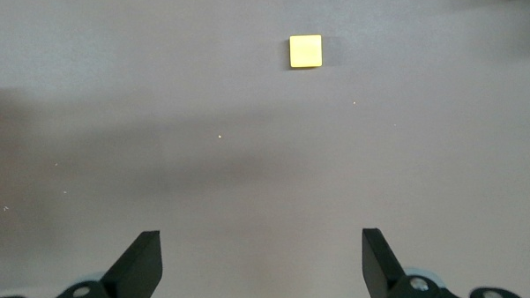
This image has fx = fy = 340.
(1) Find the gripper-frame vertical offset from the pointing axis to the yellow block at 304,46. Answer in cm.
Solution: Move 11.9cm up.
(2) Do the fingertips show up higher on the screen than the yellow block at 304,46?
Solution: No.
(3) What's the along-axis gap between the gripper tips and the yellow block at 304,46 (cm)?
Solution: That'd be 39.7cm.
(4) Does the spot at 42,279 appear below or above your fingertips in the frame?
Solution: In the frame, the spot at 42,279 is below the fingertips.
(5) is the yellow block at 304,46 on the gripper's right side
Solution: yes
